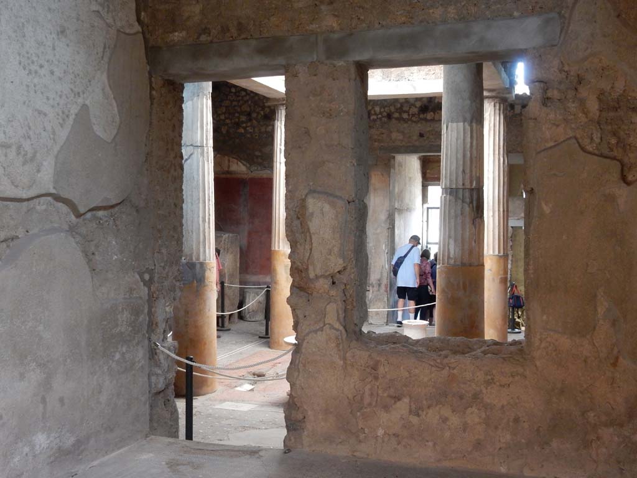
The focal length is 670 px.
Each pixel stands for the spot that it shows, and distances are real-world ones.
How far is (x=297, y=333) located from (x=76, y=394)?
106 cm

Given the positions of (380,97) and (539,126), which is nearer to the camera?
(539,126)

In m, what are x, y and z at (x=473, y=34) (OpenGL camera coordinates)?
(0.71, 0.94, -3.08)

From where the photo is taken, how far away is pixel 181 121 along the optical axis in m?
3.92

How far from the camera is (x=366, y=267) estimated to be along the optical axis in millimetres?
3605

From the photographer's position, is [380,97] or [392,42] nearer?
[392,42]

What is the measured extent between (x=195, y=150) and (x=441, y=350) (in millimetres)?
4680

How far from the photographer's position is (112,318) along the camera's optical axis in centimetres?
327

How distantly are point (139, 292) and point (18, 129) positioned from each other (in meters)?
1.15

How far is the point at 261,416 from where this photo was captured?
244 inches

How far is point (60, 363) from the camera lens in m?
2.89

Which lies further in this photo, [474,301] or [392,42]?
[474,301]

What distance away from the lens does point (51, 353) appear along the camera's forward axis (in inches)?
112

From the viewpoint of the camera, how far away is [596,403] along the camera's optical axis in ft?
9.61

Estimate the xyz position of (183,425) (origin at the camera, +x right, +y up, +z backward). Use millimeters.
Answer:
(-1178, -1630, -5863)

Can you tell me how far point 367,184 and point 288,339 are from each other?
3353 millimetres

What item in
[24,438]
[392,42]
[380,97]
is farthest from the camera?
[380,97]

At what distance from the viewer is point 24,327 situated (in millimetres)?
2686

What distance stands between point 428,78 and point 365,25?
21.2 ft

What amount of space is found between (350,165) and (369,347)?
0.89m

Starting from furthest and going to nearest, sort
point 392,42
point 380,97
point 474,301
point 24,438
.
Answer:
point 380,97 → point 474,301 → point 392,42 → point 24,438

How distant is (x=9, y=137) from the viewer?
259cm

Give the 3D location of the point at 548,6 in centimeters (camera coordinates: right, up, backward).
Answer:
(103, 104, -299)
